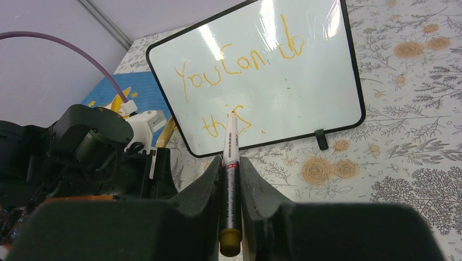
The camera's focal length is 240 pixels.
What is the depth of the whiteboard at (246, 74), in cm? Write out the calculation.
True span ≈ 29.6 cm
Edges: (162, 91), (353, 54)
Span in the image = √((353 − 162)² + (91 − 54)²) = 195 px
Distance = focal length × true span / span in the image = 240 × 29.6 / 195 = 36.4 cm
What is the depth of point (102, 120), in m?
0.259
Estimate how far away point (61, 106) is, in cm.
74.3
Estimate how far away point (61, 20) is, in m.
0.737
